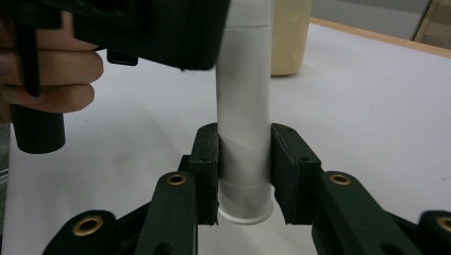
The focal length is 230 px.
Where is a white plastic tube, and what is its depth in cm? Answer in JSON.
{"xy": [243, 66], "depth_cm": 7.3}
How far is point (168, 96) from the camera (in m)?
0.28
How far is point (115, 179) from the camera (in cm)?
18.8
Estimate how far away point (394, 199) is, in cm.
15.9
